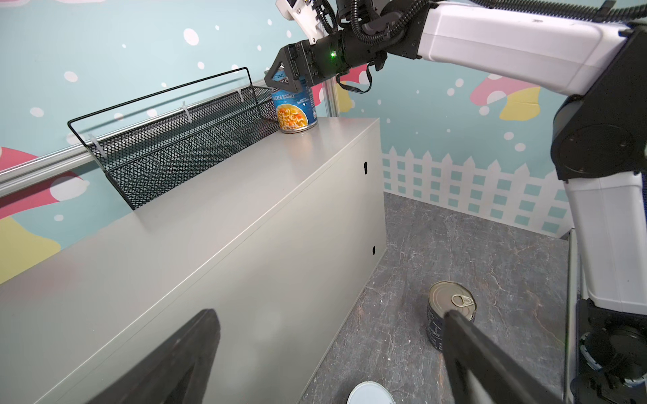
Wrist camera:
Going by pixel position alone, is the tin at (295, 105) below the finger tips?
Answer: No
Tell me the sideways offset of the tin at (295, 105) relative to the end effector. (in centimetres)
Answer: left by 5.7
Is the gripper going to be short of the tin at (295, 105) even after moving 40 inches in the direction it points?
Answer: No
